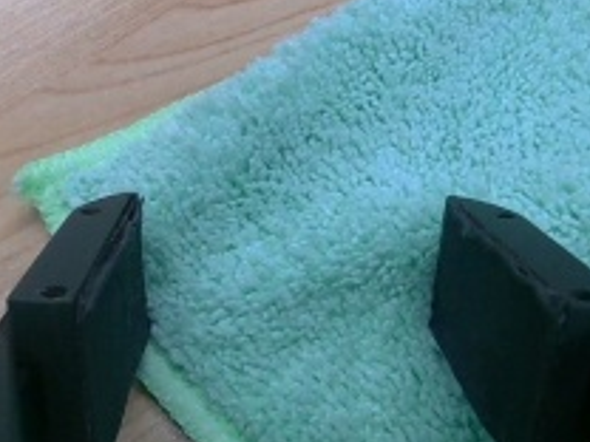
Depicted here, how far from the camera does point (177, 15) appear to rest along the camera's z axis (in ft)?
0.445

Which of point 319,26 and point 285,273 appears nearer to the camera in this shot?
point 285,273

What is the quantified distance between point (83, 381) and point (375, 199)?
0.056m

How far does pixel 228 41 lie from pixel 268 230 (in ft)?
0.175

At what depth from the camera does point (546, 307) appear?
0.234 feet

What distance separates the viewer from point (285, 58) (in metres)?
0.112

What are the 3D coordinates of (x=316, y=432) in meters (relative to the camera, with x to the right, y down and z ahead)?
(0.003, 0.030, 0.087)

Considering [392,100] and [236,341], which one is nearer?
[236,341]

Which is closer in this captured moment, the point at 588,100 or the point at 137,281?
the point at 137,281

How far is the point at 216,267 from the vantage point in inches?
3.80

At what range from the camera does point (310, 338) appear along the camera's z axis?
0.093 metres

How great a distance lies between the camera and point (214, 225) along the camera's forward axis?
100 mm

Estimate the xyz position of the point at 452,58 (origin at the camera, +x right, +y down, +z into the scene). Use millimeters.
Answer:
(30, -31, 121)

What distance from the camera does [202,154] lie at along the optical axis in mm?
102

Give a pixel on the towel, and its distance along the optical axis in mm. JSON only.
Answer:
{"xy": [41, 182], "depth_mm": 109}

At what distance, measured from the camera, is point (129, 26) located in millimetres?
133
